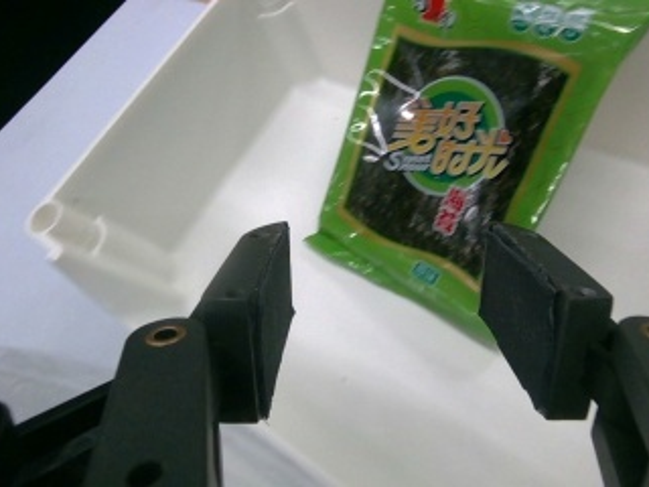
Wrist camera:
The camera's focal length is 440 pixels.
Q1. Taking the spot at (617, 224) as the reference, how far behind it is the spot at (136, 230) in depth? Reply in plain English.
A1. 2.4 in.

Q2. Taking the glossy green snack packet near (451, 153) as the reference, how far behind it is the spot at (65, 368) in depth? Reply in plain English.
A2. 3.4 in.

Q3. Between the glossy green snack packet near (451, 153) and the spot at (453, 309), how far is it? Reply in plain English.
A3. Looks like 2.7 in.

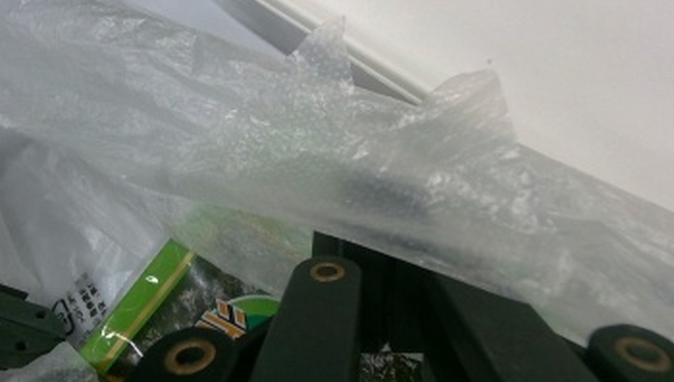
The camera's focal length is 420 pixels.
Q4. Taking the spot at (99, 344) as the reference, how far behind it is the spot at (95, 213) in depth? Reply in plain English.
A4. 1.4 in.

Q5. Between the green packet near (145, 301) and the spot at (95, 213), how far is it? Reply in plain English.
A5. Looks like 2.2 in.

